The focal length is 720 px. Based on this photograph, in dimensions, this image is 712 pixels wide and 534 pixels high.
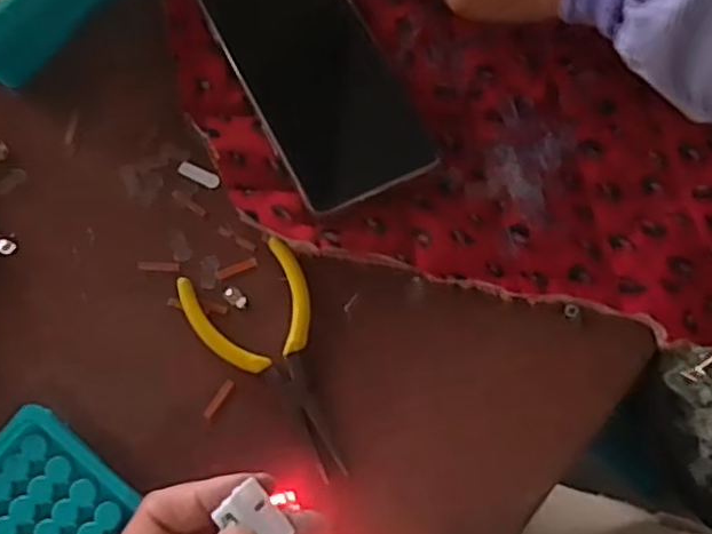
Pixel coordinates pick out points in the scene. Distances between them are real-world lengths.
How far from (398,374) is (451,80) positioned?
0.555ft

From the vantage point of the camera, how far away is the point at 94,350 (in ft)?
1.141

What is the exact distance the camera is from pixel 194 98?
1.289 feet

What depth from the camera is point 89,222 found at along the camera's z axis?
375mm

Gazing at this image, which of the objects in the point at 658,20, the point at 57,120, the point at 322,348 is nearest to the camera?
the point at 658,20

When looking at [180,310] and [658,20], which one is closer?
[658,20]

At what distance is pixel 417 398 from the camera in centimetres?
35.4

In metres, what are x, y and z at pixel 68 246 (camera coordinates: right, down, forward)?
(-0.152, -0.011, 0.368)

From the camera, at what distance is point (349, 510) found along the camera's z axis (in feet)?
1.097

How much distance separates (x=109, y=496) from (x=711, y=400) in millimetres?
753

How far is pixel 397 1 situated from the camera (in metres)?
0.419

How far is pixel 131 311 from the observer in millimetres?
357

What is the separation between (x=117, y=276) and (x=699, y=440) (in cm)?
75.8

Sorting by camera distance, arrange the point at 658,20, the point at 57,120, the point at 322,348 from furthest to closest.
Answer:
the point at 57,120 > the point at 322,348 > the point at 658,20

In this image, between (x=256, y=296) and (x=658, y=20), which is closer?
(x=658, y=20)

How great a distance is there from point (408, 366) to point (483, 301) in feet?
0.174

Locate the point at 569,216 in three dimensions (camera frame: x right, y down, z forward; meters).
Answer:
(0.109, -0.025, 0.385)

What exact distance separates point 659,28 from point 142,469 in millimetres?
300

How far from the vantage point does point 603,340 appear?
0.371 m

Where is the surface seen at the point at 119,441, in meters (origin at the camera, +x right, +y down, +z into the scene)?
(-0.115, 0.085, 0.336)

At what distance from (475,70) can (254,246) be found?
0.525ft

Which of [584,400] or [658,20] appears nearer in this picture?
[658,20]

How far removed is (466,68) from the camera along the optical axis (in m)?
0.416
